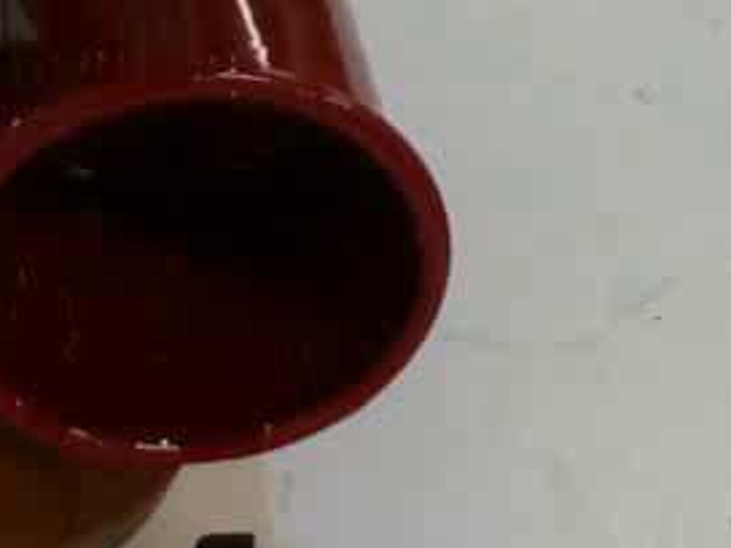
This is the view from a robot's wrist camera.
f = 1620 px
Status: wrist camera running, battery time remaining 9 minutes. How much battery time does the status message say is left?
The status message says 9 minutes of battery time are left.
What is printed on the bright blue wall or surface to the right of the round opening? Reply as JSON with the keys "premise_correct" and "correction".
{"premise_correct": false, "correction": "The surface on the right is whitish grey, not bright blue, and no print can be seen on it, only faint marks."}
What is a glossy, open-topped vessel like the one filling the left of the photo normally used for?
It looks like a mug or cup, which is normally used for holding drinks.
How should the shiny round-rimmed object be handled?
Grip gently and avoid knocking the rim.
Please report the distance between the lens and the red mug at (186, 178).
393 mm
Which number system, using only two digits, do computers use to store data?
Binary
